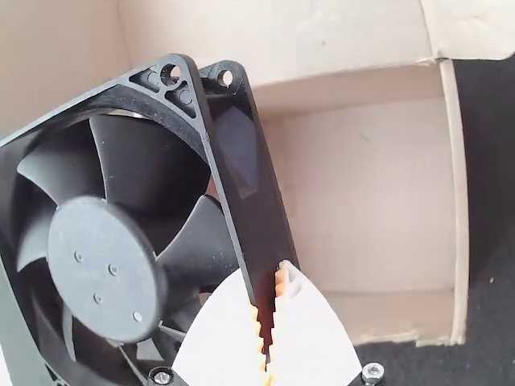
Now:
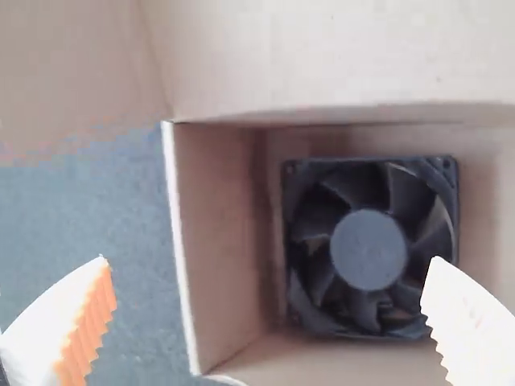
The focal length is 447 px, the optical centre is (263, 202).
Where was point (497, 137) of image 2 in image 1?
[411, 108]
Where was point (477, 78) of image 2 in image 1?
[351, 49]
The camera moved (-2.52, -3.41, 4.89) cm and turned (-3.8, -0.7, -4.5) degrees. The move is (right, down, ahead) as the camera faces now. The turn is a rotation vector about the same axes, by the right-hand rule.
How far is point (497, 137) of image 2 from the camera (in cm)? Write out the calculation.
In image 1: (411, 108)
Lens distortion: too large to triangulate
Depth by eye ~ 20.6 cm
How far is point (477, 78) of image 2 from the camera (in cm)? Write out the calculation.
In image 1: (351, 49)
Lens distortion: too large to triangulate
Depth by eye ~ 12.6 cm
